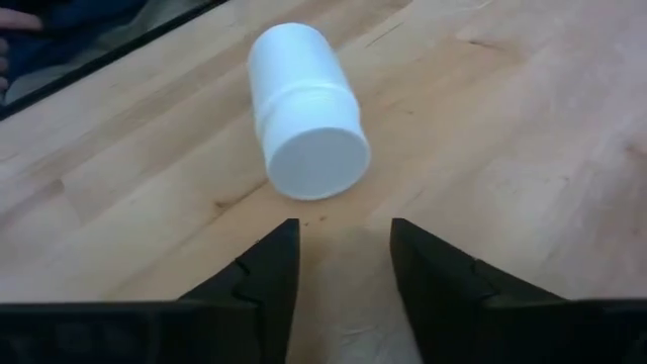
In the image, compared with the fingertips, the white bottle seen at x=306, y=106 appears higher.
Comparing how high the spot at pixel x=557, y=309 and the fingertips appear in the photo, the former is lower.
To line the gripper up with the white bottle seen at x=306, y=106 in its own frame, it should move 1.6 centimetres to the left and 4.0 centimetres up.
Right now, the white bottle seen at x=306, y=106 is 4.5 centimetres from the gripper tips.
